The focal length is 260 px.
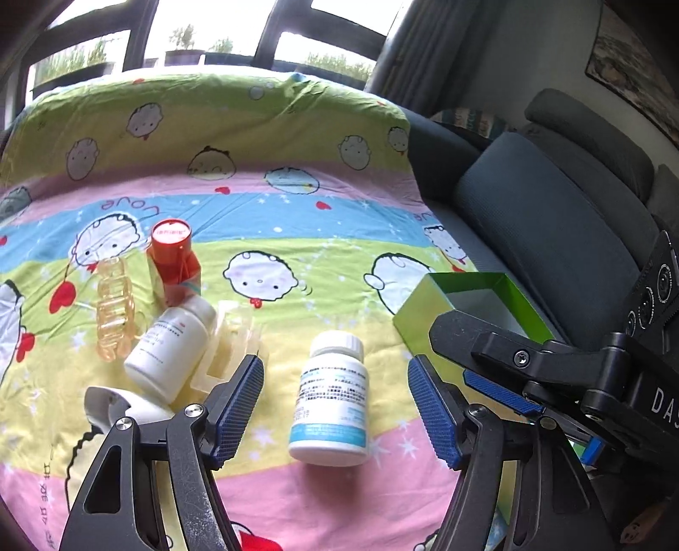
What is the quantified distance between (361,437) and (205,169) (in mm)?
473

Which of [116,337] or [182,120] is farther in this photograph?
[182,120]

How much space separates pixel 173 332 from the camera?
0.15 meters

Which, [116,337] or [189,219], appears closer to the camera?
[116,337]

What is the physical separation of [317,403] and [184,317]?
111 mm

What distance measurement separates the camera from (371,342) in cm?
25.2

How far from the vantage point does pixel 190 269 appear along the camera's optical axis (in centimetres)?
18.4

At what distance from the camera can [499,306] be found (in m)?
0.34

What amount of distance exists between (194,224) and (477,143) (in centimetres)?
97.4

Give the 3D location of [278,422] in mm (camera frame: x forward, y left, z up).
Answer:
(174, 43, -99)

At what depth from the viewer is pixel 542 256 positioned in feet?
1.66

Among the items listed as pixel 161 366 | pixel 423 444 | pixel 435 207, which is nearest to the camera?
pixel 161 366

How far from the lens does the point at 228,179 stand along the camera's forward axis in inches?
15.32

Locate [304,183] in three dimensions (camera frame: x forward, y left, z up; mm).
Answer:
(437, 58, 191)

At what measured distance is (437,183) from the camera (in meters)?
0.67

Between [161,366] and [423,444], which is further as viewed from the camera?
[423,444]

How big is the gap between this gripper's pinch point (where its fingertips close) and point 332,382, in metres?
0.04

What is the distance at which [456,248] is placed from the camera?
19.13 inches

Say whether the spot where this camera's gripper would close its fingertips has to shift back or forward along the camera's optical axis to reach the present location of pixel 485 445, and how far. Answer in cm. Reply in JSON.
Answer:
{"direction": "back", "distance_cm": 7.7}

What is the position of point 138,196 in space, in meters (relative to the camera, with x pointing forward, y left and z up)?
(0.290, 0.295, 0.140)

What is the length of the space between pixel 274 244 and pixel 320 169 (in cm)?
26.2

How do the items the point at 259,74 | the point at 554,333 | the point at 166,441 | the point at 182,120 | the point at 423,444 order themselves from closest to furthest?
the point at 166,441
the point at 423,444
the point at 182,120
the point at 259,74
the point at 554,333

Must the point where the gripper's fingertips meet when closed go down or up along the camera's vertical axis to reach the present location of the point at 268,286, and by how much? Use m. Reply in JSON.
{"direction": "up", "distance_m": 0.039}

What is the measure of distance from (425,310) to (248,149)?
43.4 cm

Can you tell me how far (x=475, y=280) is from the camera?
0.988 ft

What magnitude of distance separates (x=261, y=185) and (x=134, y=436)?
1.358ft

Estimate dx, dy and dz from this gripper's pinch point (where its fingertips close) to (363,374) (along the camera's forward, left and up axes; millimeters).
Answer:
(45, -19, -24)
